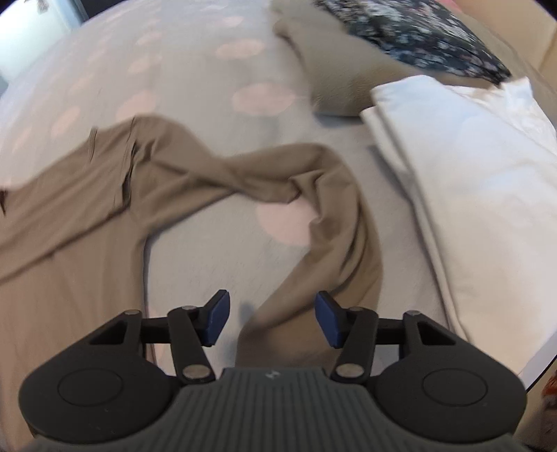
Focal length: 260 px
the spot at 227,402 distance from lens:
46 mm
straight-line distance the spot at 192,135 to the spot at 106,91:
278 mm
the spot at 454,241 depth (from camera):
158 mm
